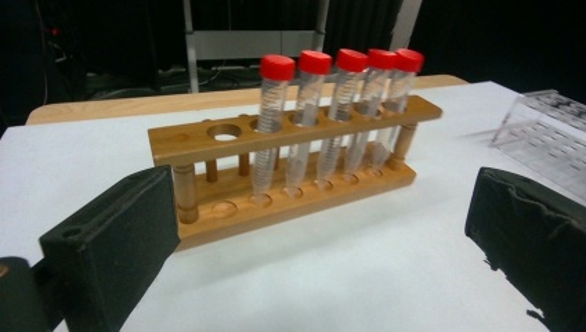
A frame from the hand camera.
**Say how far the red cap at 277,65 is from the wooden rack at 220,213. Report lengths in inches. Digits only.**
4.8

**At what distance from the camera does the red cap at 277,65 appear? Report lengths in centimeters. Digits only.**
18.4

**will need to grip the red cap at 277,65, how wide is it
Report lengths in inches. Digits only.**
0.9

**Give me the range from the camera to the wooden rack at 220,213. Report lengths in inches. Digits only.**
9.3

